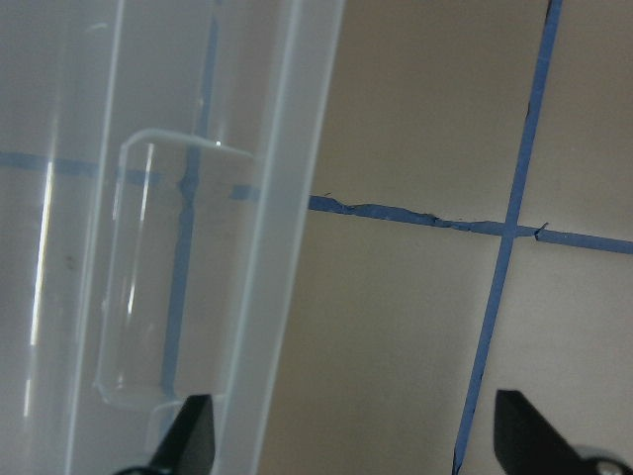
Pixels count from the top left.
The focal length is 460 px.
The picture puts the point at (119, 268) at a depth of 32cm.
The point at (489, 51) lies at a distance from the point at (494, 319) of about 20cm.
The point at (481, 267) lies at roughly 36cm from the camera.
